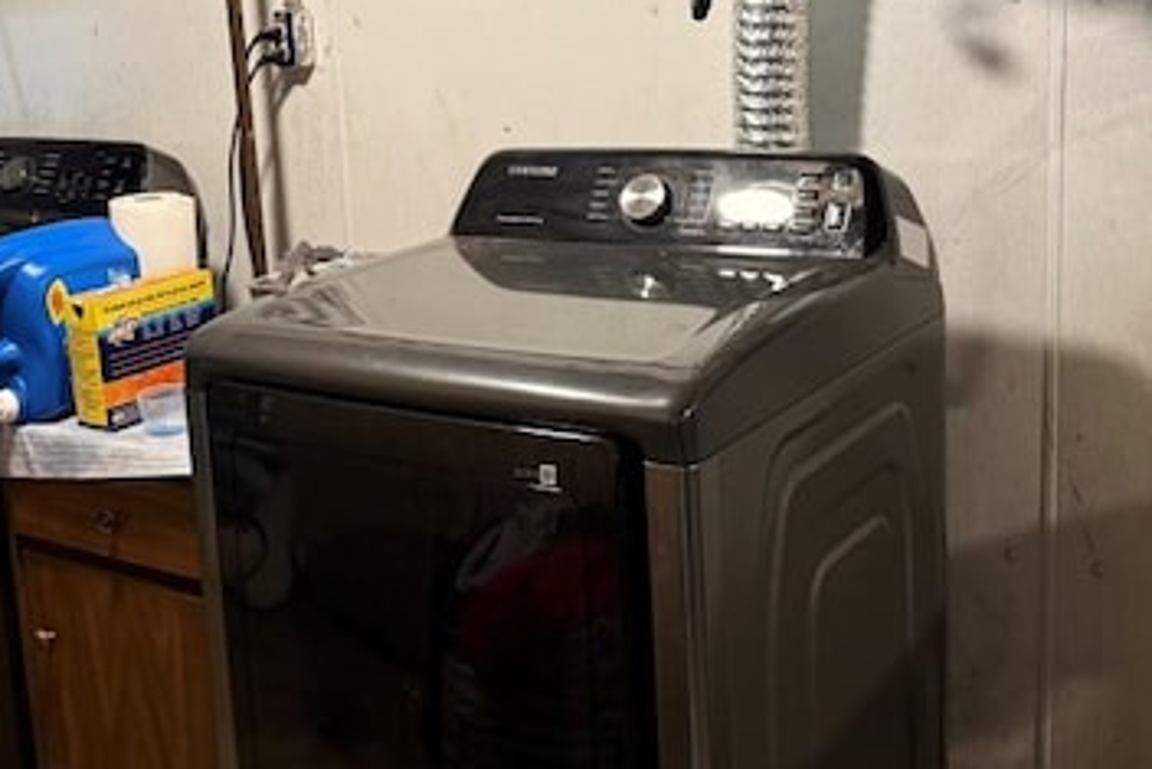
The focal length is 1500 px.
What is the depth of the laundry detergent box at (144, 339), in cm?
218.4
